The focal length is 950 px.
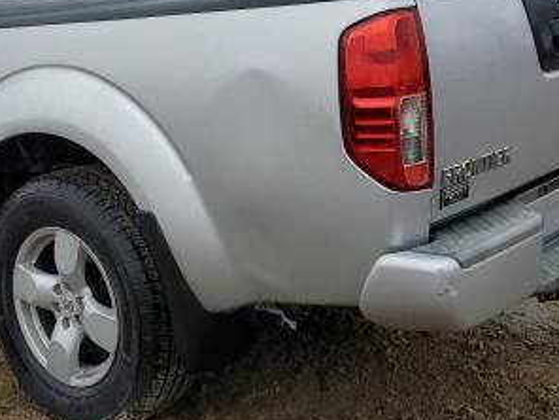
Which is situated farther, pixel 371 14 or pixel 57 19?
pixel 57 19

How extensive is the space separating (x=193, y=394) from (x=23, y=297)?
727 mm

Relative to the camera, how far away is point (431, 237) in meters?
2.55

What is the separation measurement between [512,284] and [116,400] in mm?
1300

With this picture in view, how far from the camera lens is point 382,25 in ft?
7.67

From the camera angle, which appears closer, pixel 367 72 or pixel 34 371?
pixel 367 72

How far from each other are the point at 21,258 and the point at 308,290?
1154 millimetres

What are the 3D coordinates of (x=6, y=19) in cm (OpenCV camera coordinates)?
(-92, -64, 310)

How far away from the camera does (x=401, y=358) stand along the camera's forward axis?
378 centimetres

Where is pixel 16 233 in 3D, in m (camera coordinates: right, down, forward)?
(-0.90, 0.08, 3.18)

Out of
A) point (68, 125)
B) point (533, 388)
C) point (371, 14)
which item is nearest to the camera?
point (371, 14)

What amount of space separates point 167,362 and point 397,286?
876 millimetres

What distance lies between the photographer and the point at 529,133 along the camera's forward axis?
9.34 ft

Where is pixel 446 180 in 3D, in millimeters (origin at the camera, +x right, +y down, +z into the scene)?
(430, -79, 2533)

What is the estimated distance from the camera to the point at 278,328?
3223 millimetres

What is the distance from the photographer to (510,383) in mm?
3599

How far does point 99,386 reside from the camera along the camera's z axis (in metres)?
3.13

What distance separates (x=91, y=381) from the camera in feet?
10.4

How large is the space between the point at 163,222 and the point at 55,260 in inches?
24.0

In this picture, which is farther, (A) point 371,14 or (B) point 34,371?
(B) point 34,371

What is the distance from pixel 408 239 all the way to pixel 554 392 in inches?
53.7

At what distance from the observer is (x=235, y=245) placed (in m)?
2.66

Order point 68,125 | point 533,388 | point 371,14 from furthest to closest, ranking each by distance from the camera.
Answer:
point 533,388 → point 68,125 → point 371,14
